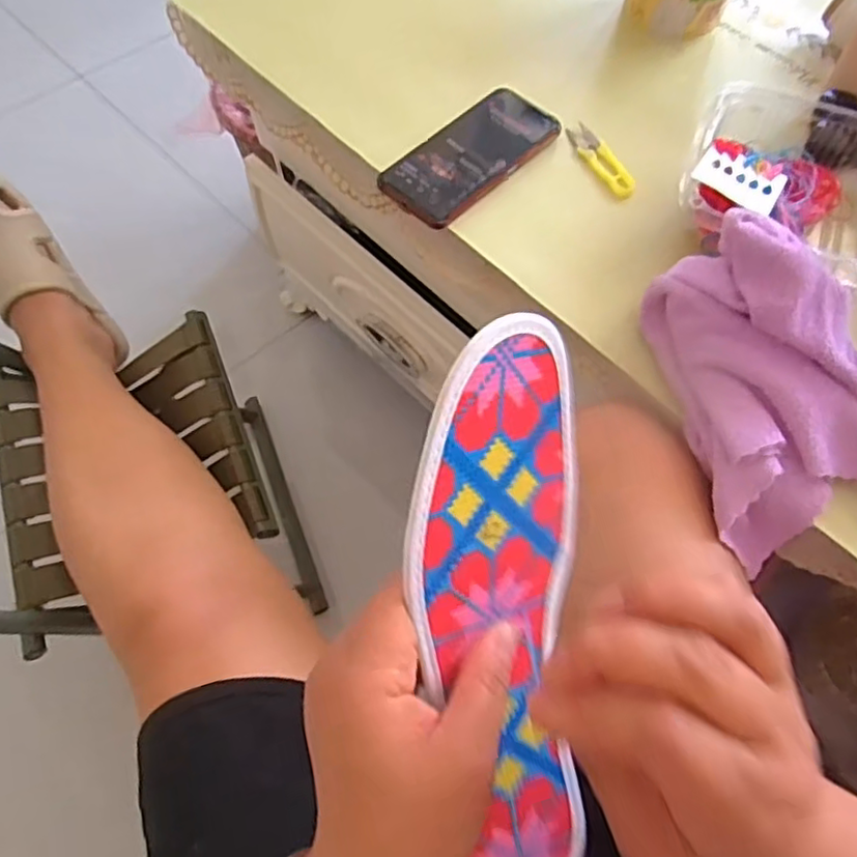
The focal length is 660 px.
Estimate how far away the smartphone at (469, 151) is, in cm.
57.2
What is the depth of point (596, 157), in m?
0.58
